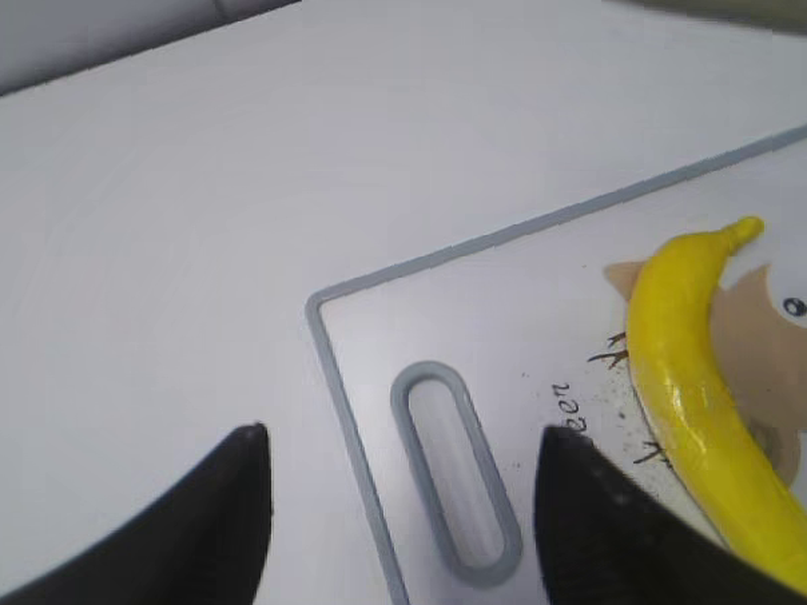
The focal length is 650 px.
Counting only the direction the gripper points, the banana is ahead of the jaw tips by 15.4 centimetres.
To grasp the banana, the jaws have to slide right.
